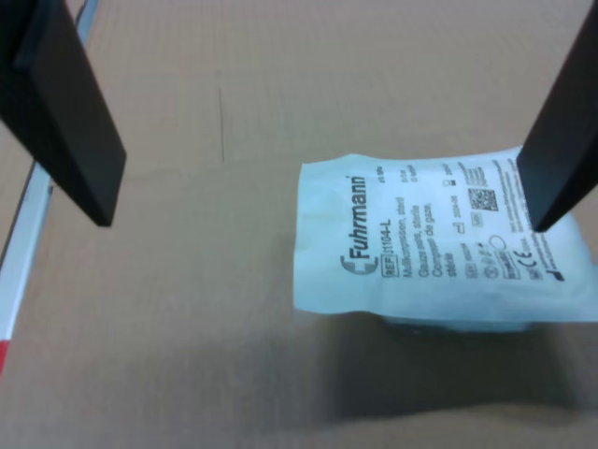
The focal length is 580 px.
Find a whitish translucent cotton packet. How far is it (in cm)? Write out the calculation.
Pixel: (426, 238)
Endpoints: (296, 234), (579, 234)
Size in the image = 579 - 296 = 283 px
True size ~ 8.3 cm
Depth = focal length * true size / size in the image = 580 * 8.3 / 283 = 17.0 cm
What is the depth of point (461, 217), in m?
0.17
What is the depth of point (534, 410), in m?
0.16
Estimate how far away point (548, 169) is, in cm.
11.0
